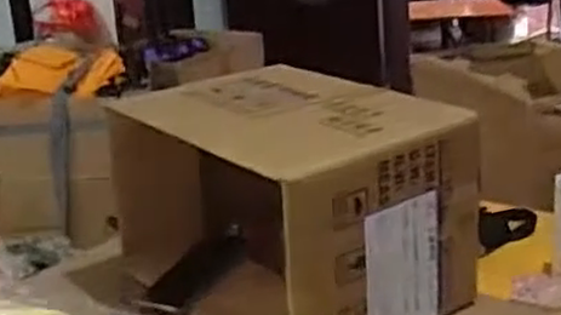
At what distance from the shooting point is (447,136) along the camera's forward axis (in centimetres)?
91.3

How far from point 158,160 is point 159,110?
4.00 inches

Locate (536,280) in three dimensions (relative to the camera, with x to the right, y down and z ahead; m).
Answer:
(0.308, 0.148, 1.053)

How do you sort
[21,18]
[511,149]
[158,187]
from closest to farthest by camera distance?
[158,187]
[511,149]
[21,18]

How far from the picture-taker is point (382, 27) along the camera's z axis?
114.24 inches

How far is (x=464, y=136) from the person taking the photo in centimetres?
92.8

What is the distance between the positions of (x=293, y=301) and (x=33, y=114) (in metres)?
1.201

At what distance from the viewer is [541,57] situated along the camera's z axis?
208.1 cm

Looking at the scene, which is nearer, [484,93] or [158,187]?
[158,187]

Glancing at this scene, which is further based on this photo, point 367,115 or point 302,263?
point 367,115

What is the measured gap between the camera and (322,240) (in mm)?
858

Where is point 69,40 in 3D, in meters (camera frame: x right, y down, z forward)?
(-0.667, -0.370, 2.795)

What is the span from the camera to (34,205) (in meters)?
1.902

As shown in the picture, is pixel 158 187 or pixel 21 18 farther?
pixel 21 18

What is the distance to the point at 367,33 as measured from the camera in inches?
115.36

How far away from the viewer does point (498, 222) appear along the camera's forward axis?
1201 millimetres

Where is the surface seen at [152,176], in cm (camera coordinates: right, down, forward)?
(-16.4, 2.4, 112.7)

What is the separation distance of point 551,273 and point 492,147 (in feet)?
2.617

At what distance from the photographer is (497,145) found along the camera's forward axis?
6.020ft

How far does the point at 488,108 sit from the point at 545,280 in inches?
32.82

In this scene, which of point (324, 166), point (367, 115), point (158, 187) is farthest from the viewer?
point (158, 187)

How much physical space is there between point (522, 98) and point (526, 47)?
432mm

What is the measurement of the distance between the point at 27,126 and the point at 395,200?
3.995ft
